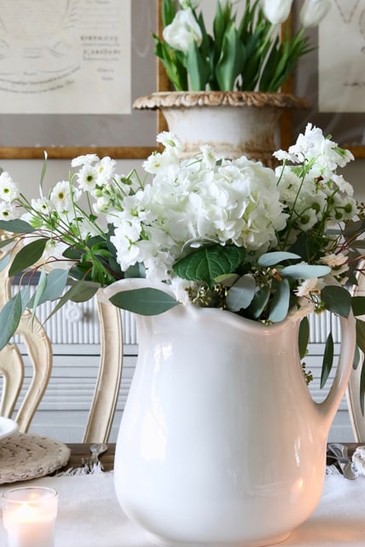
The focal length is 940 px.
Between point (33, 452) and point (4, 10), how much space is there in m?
1.51

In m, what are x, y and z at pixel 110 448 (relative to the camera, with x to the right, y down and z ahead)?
(-0.09, 0.23, 1.24)

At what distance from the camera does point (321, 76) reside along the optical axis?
7.67 feet

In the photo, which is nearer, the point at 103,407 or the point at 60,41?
the point at 103,407

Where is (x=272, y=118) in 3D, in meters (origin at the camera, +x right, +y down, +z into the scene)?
(0.20, -0.35, 2.09)

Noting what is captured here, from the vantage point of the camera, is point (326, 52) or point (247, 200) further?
point (326, 52)

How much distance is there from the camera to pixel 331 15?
2331 millimetres

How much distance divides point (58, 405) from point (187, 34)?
88 cm

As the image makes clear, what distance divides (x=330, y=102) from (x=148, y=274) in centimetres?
164

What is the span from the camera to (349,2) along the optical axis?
7.64ft

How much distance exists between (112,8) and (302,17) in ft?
1.63

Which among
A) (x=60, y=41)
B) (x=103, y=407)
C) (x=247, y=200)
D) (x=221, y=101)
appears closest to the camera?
(x=247, y=200)

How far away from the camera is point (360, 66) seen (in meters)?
2.33

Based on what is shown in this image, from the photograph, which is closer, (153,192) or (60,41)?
(153,192)

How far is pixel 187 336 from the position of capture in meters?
0.83

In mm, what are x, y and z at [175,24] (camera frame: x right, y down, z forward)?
(-16, -550, 2045)

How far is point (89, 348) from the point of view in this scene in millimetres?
2139

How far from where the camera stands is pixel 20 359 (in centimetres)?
157

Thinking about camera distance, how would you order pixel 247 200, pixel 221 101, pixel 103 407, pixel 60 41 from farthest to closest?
pixel 60 41
pixel 221 101
pixel 103 407
pixel 247 200

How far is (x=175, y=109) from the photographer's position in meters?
2.07

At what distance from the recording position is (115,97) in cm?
237

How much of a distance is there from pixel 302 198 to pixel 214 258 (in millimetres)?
113

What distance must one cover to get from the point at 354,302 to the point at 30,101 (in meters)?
1.65
